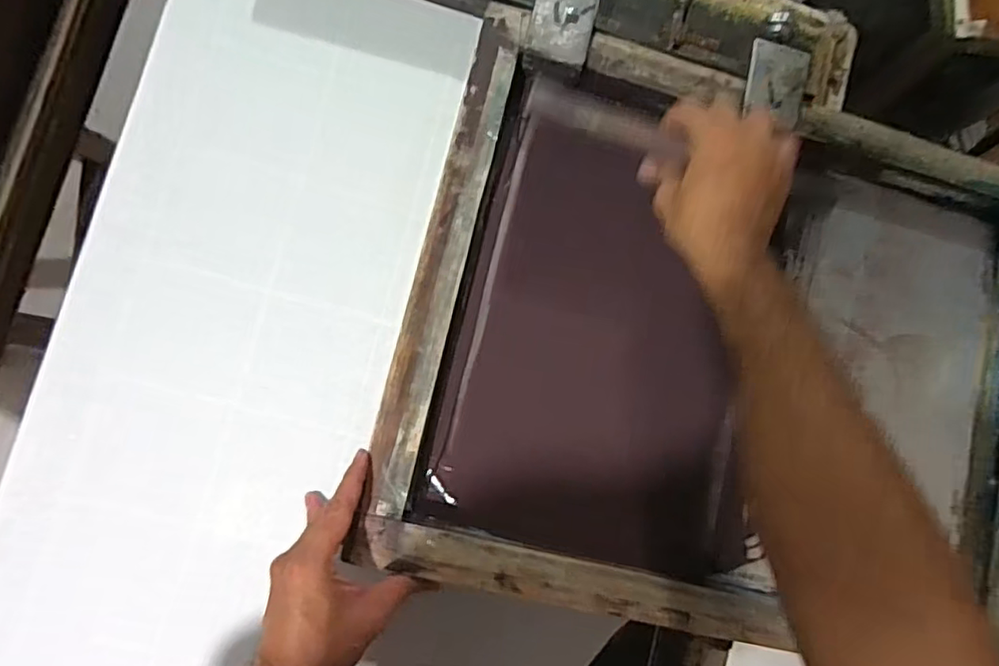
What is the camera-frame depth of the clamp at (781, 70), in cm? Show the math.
Edges: (789, 13), (769, 114)
True size across the view ≈ 9.2 cm
Size in pixels = √((789 − 769)² + (114 − 13)²) = 103 px
Focal length ≈ 610 px
Depth = focal length × true size / size in pixels = 610 × 9.2 / 103 = 54.5 cm
